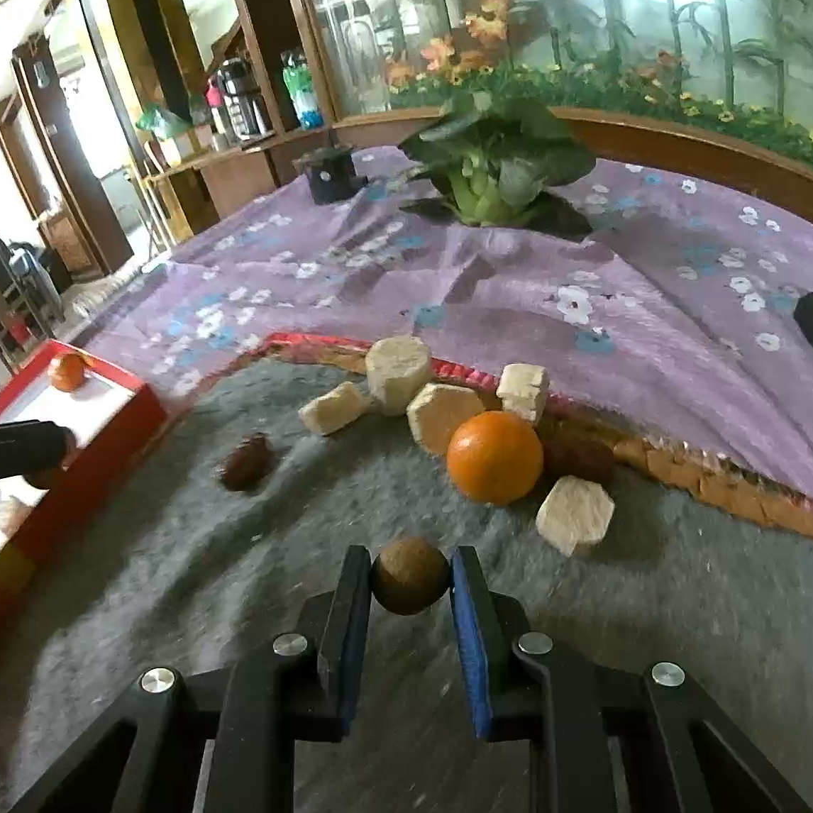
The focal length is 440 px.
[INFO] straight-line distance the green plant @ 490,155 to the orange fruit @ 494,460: 26 centimeters
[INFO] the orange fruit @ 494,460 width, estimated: 3 centimeters
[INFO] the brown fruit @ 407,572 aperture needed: 2 centimeters
